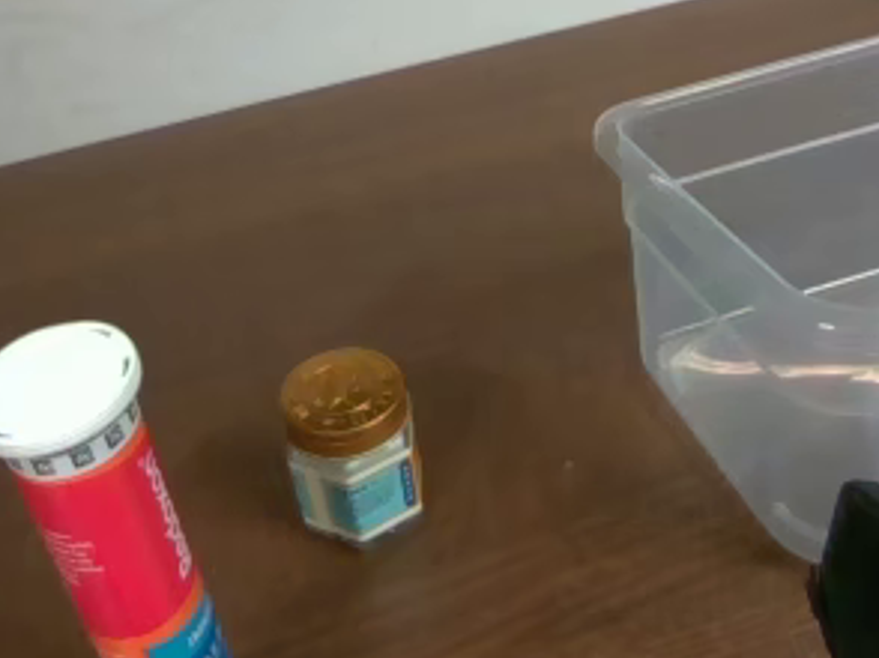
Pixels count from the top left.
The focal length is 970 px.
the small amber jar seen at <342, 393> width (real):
38 millimeters
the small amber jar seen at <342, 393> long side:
60 millimeters
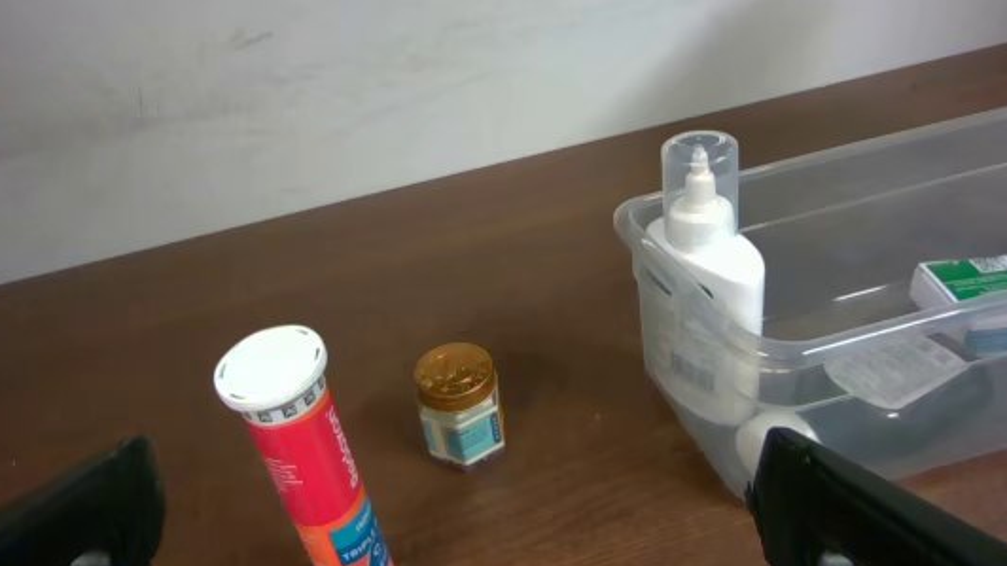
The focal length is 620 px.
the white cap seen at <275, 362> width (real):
32 millimeters
